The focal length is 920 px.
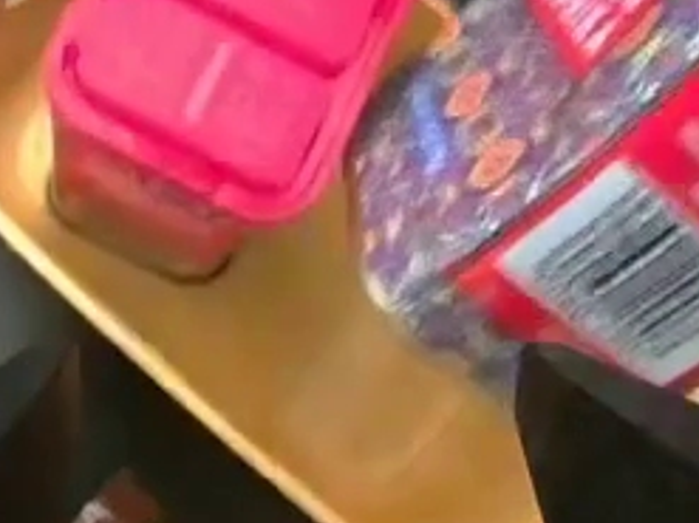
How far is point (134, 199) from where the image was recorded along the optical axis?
0.516 feet

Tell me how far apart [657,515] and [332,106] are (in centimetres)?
8.1

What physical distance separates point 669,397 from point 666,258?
0.03 m

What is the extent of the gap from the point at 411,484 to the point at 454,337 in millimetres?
103

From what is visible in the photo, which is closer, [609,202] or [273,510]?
[609,202]

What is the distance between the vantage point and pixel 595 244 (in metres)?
0.12

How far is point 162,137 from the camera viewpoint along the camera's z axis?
136 mm

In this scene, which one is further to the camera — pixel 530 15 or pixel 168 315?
pixel 168 315

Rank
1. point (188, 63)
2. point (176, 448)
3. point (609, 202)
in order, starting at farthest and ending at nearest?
1. point (176, 448)
2. point (188, 63)
3. point (609, 202)

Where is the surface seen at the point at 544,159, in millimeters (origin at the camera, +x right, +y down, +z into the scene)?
(23, -12, 116)

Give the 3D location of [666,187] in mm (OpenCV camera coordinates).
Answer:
(36, -9, 113)

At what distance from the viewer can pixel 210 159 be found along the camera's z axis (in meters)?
0.14

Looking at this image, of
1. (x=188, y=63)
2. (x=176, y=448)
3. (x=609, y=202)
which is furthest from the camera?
(x=176, y=448)

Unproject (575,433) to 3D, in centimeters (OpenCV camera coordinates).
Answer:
(2.2, 1.7, 9.7)

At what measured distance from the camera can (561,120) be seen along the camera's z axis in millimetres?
117

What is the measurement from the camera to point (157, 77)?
13.6cm

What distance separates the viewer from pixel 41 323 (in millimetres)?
205

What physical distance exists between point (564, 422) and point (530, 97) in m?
0.04

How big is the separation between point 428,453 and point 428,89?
0.11 metres

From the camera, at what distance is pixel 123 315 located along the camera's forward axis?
8.14 inches

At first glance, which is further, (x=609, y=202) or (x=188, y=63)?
(x=188, y=63)

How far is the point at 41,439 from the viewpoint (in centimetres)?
8.6

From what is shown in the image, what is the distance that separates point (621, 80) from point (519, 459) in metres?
0.12
